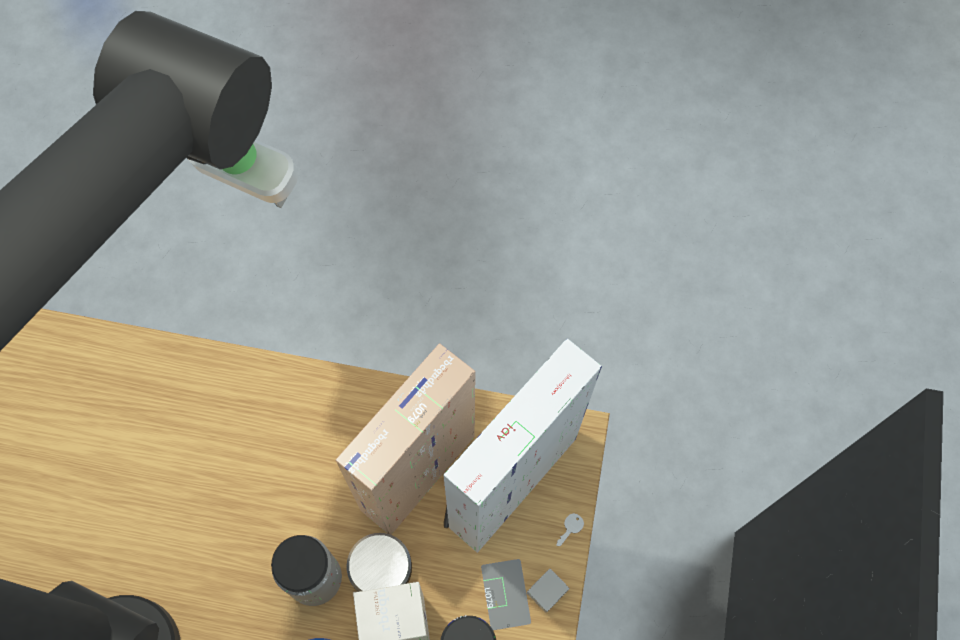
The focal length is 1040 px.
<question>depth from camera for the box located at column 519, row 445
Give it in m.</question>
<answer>1.13</answer>
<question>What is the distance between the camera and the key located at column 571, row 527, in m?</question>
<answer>1.41</answer>
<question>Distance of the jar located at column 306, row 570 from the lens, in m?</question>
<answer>1.26</answer>
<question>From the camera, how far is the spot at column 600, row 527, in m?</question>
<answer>2.07</answer>
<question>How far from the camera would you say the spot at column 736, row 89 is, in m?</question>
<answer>2.46</answer>
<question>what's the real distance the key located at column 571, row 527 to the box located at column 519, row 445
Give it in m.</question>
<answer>0.33</answer>
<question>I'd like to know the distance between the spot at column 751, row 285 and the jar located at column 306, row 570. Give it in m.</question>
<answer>1.35</answer>
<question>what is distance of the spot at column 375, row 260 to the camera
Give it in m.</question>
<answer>2.28</answer>
